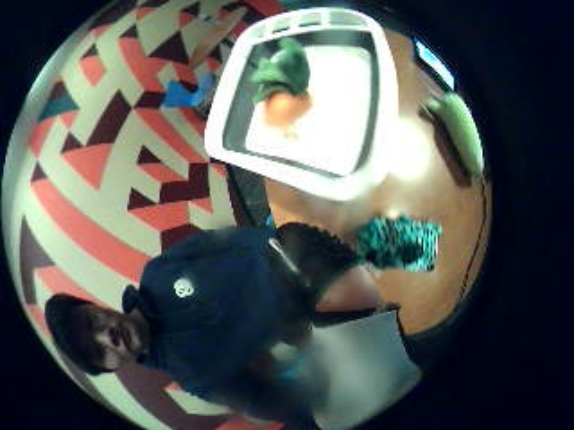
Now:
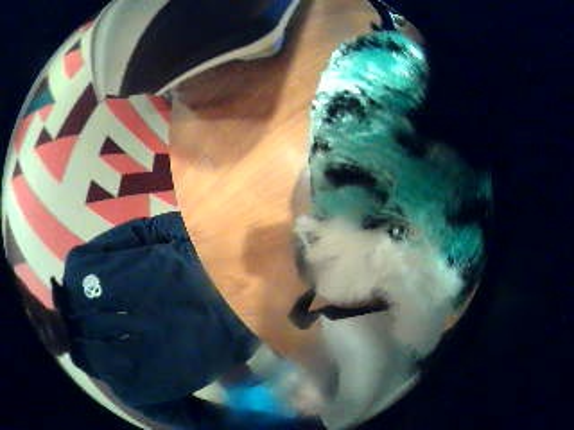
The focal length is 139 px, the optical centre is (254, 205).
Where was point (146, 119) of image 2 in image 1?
[179, 130]
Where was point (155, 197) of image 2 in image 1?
[193, 204]
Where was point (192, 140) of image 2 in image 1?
[299, 203]
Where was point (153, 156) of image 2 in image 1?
[188, 166]
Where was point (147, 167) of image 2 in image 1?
[184, 176]
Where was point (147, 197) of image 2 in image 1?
[187, 204]
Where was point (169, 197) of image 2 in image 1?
[207, 204]
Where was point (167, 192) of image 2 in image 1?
[205, 199]
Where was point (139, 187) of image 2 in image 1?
[178, 194]
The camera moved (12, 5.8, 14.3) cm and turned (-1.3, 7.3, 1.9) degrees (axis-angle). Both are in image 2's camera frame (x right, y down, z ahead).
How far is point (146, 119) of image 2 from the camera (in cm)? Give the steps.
Match in image 1: (179, 130)
Lens distortion: too large to triangulate
Depth by eye ≈ 115.8 cm
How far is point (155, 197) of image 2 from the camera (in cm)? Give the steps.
Match in image 1: (193, 204)
Lens distortion: too large to triangulate
Depth by eye ≈ 106.0 cm
